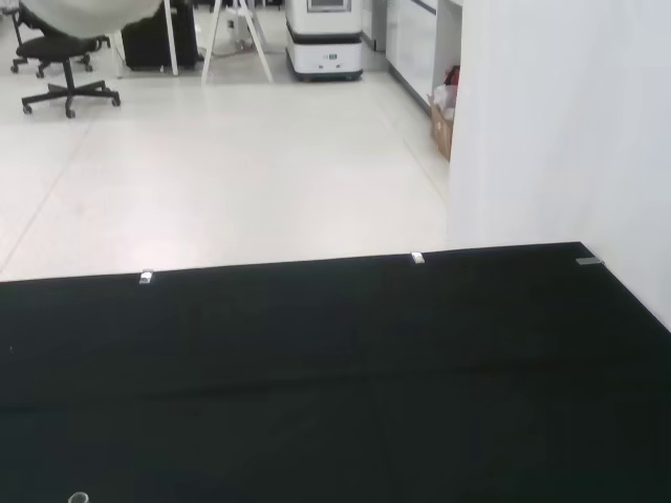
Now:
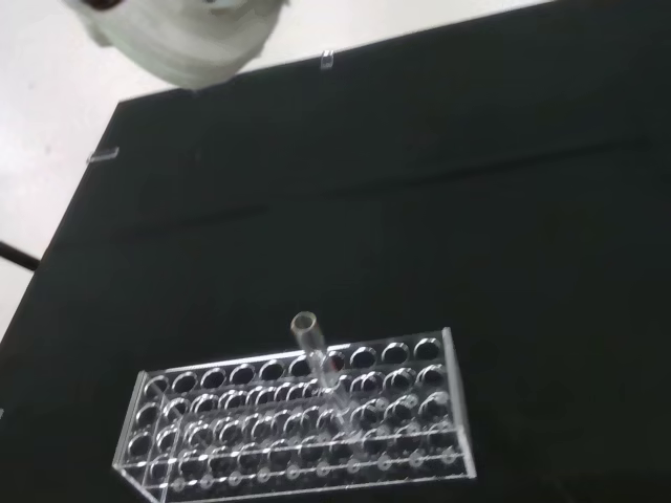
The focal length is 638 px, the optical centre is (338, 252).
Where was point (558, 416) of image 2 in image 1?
out of view
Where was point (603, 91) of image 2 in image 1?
[341, 338]
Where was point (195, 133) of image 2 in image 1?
[7, 328]
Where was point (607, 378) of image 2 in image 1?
out of view
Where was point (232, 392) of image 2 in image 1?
out of view
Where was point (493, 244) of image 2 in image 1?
[242, 450]
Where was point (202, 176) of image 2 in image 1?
[6, 368]
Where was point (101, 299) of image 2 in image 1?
out of view
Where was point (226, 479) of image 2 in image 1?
out of view
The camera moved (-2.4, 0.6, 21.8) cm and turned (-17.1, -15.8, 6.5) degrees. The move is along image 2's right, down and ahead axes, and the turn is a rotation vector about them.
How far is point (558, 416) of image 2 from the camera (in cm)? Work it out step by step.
In image 1: out of view, so can't triangulate
Estimated depth ≈ 47.3 cm
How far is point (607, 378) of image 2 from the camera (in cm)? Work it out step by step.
In image 1: out of view, so can't triangulate
Estimated depth ≈ 48.4 cm
